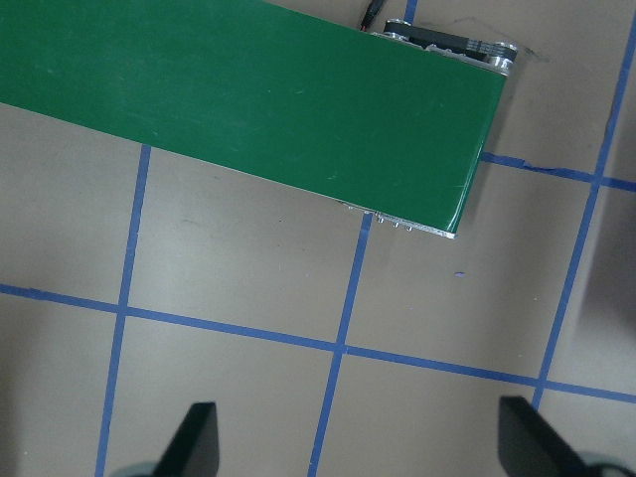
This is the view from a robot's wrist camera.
Seen from the camera, pixel (131, 68) lies at a depth of 40.1 cm.
Between pixel (120, 114) and pixel (529, 389), the object deeper in the scene is pixel (529, 389).
The camera's distance to pixel (498, 331) comes out to 51.8 cm.
Of pixel (364, 120) and pixel (37, 398), the more remote from the camera is pixel (37, 398).
The camera depth at pixel (37, 202) is 48.5 cm.
A straight line from pixel (37, 398) to pixel (529, 389) would be 56.1 cm long.
